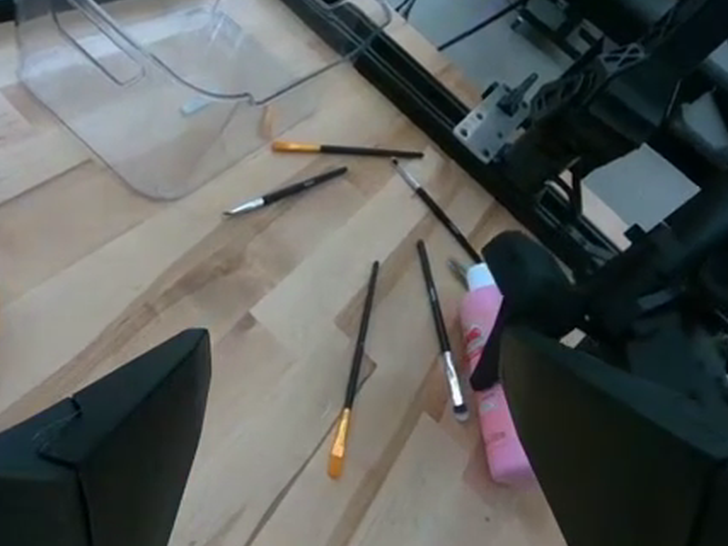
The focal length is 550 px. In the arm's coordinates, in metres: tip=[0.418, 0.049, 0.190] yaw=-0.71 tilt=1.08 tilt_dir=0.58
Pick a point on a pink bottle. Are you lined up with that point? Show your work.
Pink bottle: at (510, 466)
Where the gripper would land if lowered vertically: (126, 538)
Error right in the image: about 0.225 m
Error up in the image: about 0.057 m
Image right, in the arm's axes = (cos(yaw), sin(yaw)) = (cos(-0.71), sin(-0.71)) = (0.758, -0.652)
Image up, in the arm's axes = (-sin(yaw), cos(yaw)) = (0.652, 0.758)
Move = error right * image right + error up * image up = 0.225 * (0.758, -0.652) + 0.057 * (0.652, 0.758) = (0.208, -0.103) m
New position = tip + move = (0.418, 0.049) + (0.208, -0.103) = (0.626, -0.054) m
Distance to move = sqrt(0.208^2 + (-0.103)^2) = 0.232 m
Lined up (within 0.02 m)? 0.232 >= 0.02, so no
